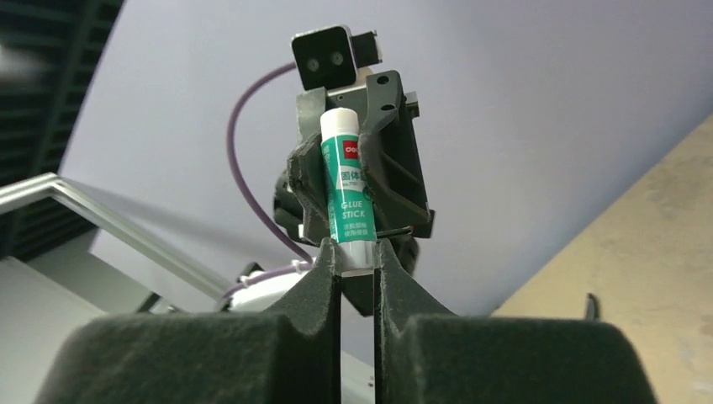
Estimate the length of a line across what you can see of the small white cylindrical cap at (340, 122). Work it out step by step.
True size ≈ 1.7 cm
Edges: (321, 126), (357, 119)
Apparent size = sqrt((357 - 321)^2 + (126 - 119)^2) = 37 px
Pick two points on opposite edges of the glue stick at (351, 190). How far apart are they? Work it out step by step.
True size ≈ 1.7 cm
Edges: (327, 193), (367, 189)
Apparent size = sqrt((367 - 327)^2 + (193 - 189)^2) = 40 px
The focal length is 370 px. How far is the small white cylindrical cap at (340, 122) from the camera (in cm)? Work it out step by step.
Depth = focal length * true size / apparent size = 370 * 1.7 / 37 = 17.0 cm
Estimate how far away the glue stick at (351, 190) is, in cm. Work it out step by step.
Depth = focal length * true size / apparent size = 370 * 1.7 / 40 = 15.7 cm
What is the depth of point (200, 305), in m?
0.889
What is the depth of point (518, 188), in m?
0.692
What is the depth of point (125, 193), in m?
0.802
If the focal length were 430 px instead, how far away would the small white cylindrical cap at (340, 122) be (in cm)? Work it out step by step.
Depth = focal length * true size / apparent size = 430 * 1.7 / 37 = 19.8 cm
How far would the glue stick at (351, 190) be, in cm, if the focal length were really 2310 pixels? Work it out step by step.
Depth = focal length * true size / apparent size = 2310 * 1.7 / 40 = 98.2 cm
